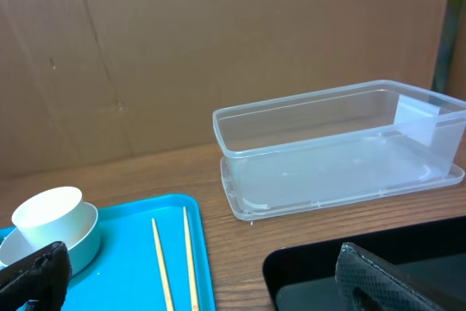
Suppose the white cup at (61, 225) was the goal and the gripper had been traveling to the right as the camera sees it. Has it stopped short or overshot? Answer: Overshot.
After a left-right mirror of this image, would the part of the black tray at (433, 249) sit in the right or left half? Answer: Left.
As seen from the camera, a string stretched from the gripper to the white cup would run in which direction, left or right? Answer: Left.
